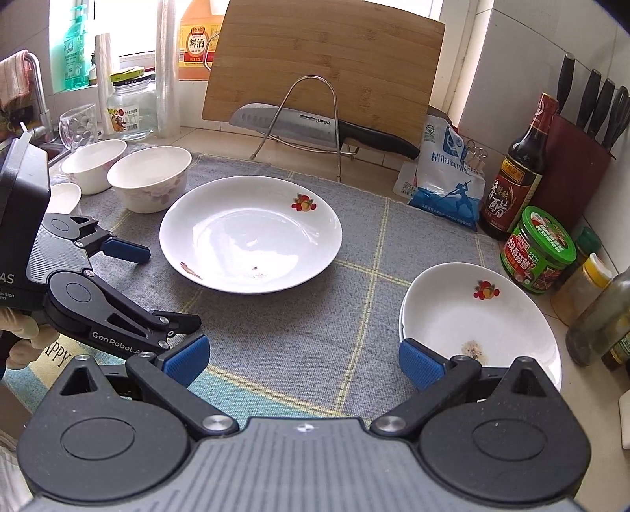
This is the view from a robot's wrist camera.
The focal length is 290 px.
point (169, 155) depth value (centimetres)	34.3
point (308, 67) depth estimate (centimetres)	36.7
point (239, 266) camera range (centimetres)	27.5
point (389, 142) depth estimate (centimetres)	38.3
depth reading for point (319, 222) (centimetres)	31.5
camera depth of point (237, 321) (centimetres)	23.9
